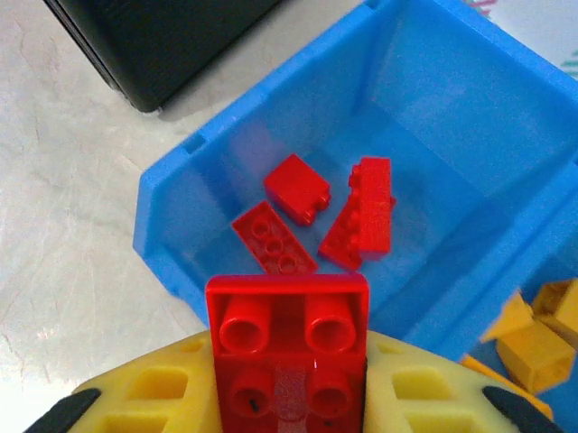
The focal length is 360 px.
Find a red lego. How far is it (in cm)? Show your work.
Position in the image: (286, 316)
Opposite edges: (213, 353), (365, 353)
Size in the image = 365 - 213 = 152 px
Real size ≈ 3.2 cm
Depth = focal length · real size / size in the image = 360 · 3.2 / 152 = 7.6 cm
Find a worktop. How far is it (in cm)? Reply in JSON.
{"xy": [63, 225], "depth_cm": 28.7}
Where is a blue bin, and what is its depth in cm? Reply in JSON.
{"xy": [163, 216], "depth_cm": 20.1}
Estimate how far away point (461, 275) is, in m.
0.162
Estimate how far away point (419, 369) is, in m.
0.069
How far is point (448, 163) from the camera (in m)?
0.283
